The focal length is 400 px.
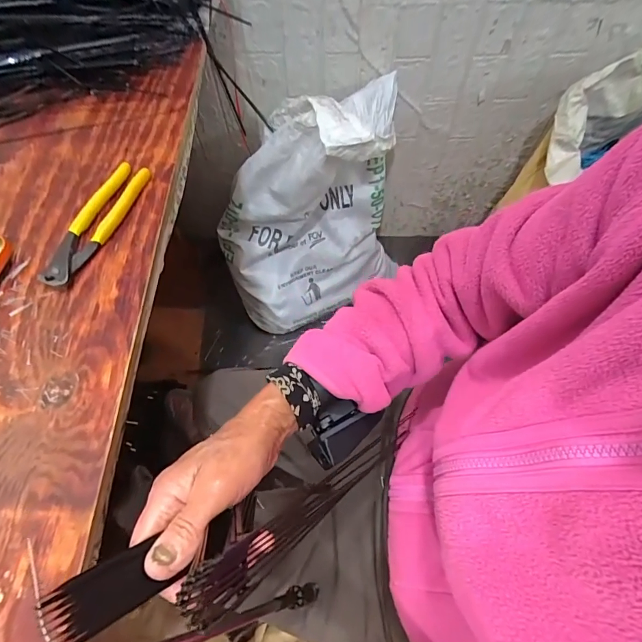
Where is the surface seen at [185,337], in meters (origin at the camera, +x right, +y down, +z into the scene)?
(-0.420, 0.050, 1.232)

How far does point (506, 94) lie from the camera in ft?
3.031

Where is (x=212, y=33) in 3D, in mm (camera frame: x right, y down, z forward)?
(-223, -591, 816)

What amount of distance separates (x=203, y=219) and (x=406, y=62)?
2.625 ft

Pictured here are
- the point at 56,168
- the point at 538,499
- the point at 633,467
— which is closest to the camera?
the point at 633,467

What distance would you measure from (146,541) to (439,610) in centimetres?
24.5

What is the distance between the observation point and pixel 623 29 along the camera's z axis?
80.4cm

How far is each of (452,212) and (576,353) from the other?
1.218 m

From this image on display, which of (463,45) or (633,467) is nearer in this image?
(633,467)

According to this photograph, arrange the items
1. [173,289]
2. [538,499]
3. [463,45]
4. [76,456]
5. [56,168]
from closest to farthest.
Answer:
[538,499] < [76,456] < [56,168] < [463,45] < [173,289]

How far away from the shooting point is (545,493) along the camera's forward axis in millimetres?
199

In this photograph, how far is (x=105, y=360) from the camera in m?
0.368

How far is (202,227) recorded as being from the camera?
1.411 meters

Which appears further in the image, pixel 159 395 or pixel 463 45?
pixel 159 395

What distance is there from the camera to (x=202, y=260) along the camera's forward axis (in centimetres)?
120.6

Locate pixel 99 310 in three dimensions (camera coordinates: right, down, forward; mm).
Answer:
(-218, -10, 390)

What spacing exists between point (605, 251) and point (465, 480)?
0.493ft

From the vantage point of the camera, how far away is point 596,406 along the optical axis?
0.623 ft

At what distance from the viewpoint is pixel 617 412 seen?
0.182 meters

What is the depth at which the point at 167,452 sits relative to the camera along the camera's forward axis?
101.5 cm

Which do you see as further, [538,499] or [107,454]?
[107,454]

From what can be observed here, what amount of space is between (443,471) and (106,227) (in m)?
0.398

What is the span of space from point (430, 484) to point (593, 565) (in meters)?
0.196
